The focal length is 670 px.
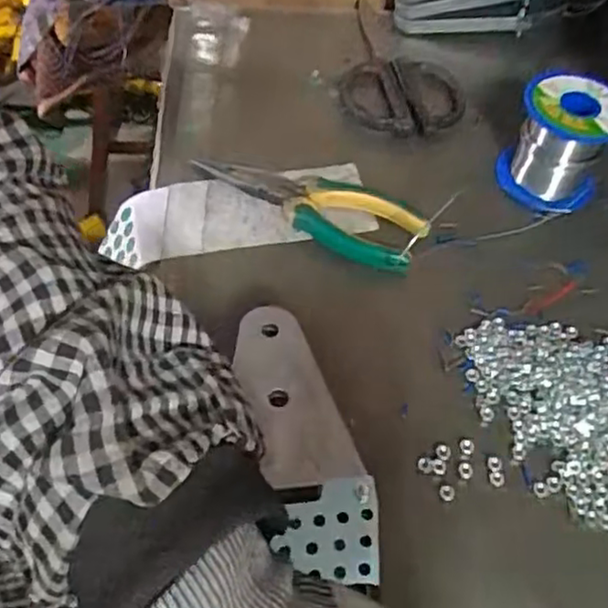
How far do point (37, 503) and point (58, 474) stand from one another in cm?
1.3

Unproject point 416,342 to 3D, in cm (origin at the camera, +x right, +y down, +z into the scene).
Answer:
(6.1, 2.1, 36.5)

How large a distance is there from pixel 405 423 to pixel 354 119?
239 millimetres

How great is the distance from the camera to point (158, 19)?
3.330 ft

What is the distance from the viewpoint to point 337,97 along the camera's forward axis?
0.487 m

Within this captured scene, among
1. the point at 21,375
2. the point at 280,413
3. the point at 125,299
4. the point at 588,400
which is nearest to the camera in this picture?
the point at 21,375

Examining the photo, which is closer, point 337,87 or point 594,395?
point 594,395

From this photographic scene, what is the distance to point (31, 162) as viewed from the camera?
0.871 feet

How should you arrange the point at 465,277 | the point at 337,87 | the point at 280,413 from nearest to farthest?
1. the point at 280,413
2. the point at 465,277
3. the point at 337,87

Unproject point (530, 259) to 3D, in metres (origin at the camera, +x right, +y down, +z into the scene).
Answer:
(0.137, -0.027, 0.402)

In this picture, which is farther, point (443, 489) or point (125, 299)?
point (443, 489)

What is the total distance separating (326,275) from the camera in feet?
1.307

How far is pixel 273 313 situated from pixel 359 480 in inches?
3.64

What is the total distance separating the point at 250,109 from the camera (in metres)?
0.507

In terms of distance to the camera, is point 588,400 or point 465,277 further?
point 465,277

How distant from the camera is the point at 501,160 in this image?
44.1cm

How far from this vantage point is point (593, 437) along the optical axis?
0.335 metres

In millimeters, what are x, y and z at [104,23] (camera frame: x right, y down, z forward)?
(-281, -396, 947)

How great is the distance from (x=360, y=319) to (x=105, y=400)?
0.197m

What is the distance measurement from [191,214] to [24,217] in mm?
181

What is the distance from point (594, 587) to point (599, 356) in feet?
0.401

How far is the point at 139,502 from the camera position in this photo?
0.642ft

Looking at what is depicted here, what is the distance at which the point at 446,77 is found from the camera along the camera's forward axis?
1.666 ft
